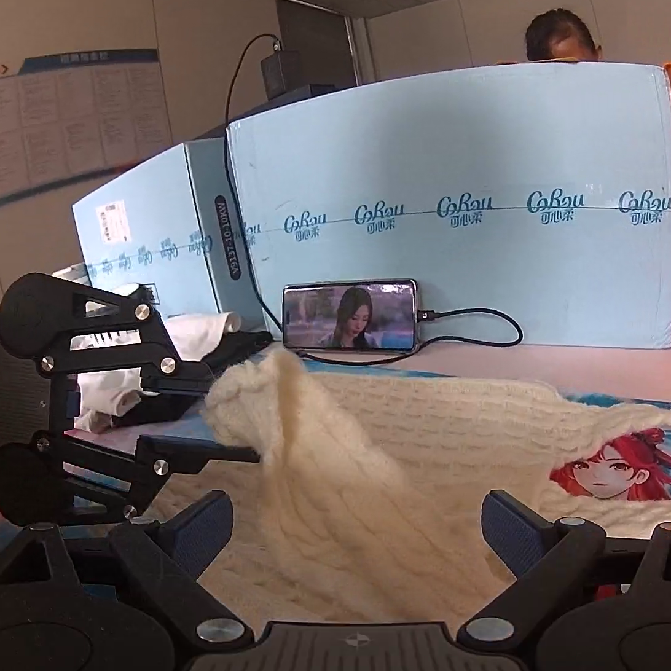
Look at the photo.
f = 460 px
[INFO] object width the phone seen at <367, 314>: 2.8 inches.
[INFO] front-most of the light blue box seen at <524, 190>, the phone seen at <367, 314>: The light blue box.
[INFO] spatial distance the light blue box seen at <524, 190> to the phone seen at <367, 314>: 8.0 inches.
